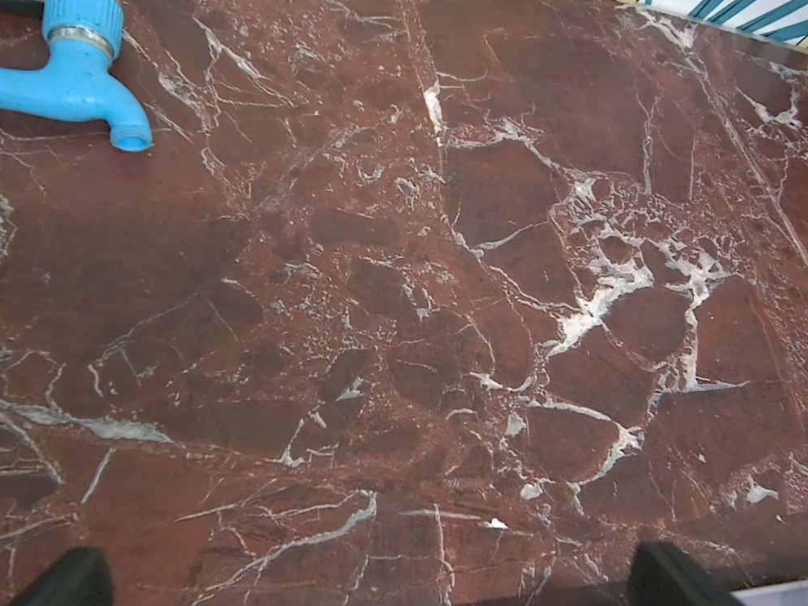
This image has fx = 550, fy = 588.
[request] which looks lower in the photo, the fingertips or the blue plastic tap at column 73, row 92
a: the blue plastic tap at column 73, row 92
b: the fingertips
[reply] b
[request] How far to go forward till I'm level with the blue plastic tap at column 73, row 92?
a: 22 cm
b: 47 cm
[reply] a
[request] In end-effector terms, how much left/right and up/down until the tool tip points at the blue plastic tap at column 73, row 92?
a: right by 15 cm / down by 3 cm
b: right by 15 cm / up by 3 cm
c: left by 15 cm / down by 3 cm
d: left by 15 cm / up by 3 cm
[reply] d
